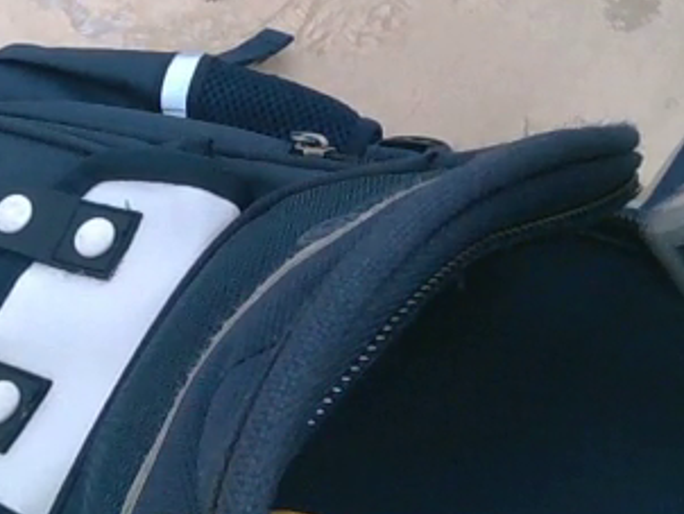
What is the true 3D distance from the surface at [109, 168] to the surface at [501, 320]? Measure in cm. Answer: It's about 15.1 cm.
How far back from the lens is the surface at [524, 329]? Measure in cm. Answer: 19.1 cm, roughly.
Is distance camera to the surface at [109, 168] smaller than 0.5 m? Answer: Yep.
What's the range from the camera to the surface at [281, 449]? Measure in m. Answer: Maybe 0.083 m.
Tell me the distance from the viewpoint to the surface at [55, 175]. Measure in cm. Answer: Its depth is about 29.7 cm.
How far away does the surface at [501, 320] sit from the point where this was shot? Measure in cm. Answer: It's 19.2 cm away.
